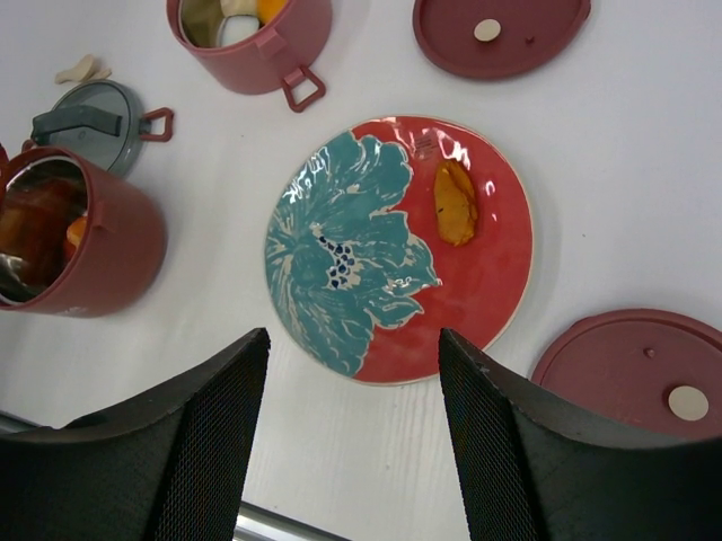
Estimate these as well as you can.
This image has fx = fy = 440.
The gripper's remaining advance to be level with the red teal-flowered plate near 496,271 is 5 in.
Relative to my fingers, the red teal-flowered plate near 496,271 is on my right.
